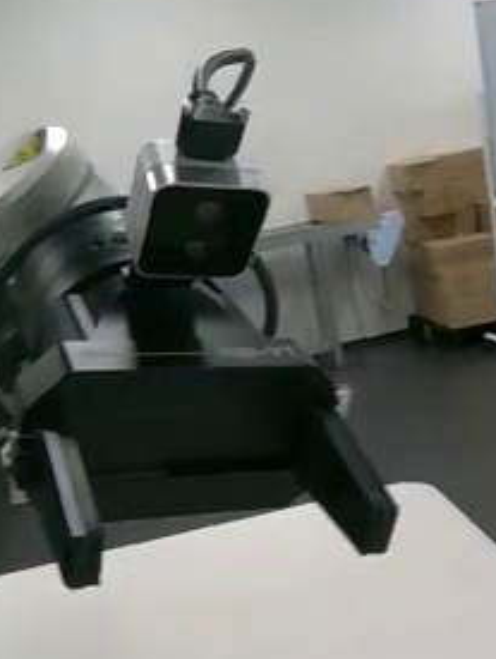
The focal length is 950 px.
> How far off is the spot at pixel [377, 341] from whoever took this picture? (in metres) Reply in plain English.
The spot at pixel [377, 341] has a depth from the camera of 5.53m.
> Please tell me the depth of the spot at pixel [408, 171] as seen from the camera. (in metres) Reply in plain English.
The spot at pixel [408, 171] lies at roughly 5.17m from the camera.
> Give the depth of the spot at pixel [166, 427] relative to the camera. (in metres) Reply in plain English.
The spot at pixel [166, 427] is at a depth of 0.33m.
> Compared to the spot at pixel [61, 348], how much farther from the lens is the spot at pixel [379, 204]? (in metres) Reply in plain English.
The difference in camera distance, the spot at pixel [379, 204] minus the spot at pixel [61, 348], is 4.93m.
> From where this photo was taken, how far away is the spot at pixel [293, 118]? (in metres) Reply in plain English.
In camera coordinates, the spot at pixel [293, 118] has a depth of 5.17m.
> What is the depth value of the spot at pixel [386, 156]? (in metres) Reply in plain English.
The spot at pixel [386, 156] is at a depth of 5.26m.
> Measure the spot at pixel [379, 204] to the spot at pixel [293, 118], straight line. (in metres) Reply in plain English.
The distance separating the spot at pixel [379, 204] and the spot at pixel [293, 118] is roughly 0.65m.
